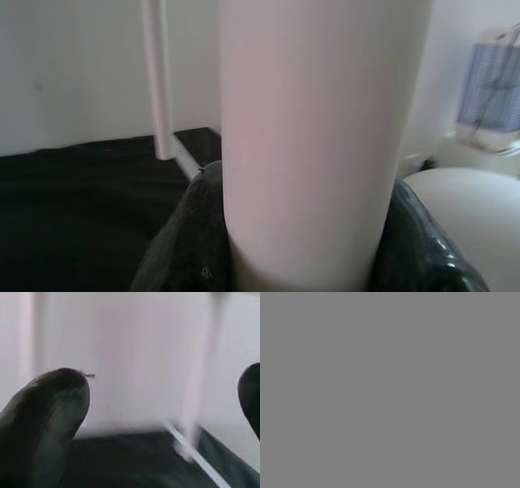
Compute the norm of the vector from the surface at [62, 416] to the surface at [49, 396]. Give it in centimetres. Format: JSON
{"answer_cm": 0.6}
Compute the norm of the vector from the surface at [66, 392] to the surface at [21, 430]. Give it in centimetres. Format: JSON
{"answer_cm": 1.9}
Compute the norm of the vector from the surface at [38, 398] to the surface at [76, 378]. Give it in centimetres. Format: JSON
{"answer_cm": 1.8}
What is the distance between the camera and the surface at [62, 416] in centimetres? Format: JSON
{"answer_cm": 7.9}
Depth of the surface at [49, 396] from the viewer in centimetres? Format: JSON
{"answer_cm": 7.6}
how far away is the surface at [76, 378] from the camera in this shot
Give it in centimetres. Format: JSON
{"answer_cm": 9.1}
